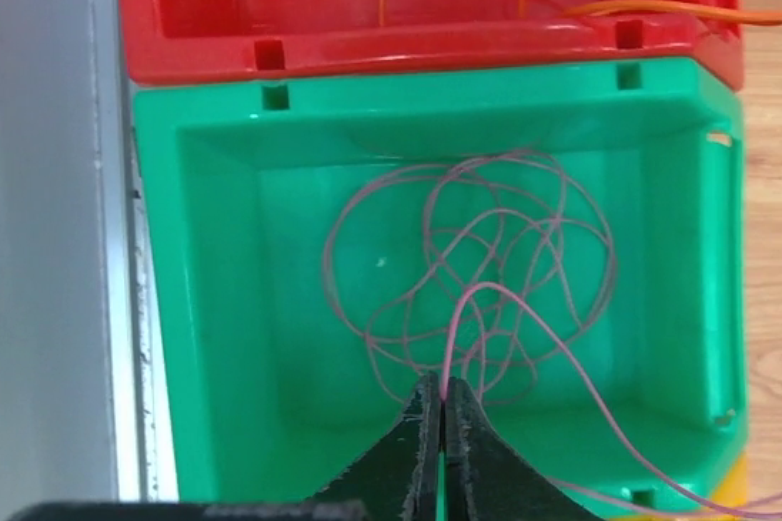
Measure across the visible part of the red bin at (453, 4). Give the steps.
Physical span ≈ 17.7 cm
Opposite edges: (123, 26), (739, 30)
Span in the image = √((739 - 123)² + (30 - 26)²) = 616 px
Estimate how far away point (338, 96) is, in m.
0.153
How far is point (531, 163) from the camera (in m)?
0.230
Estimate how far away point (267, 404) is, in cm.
21.9
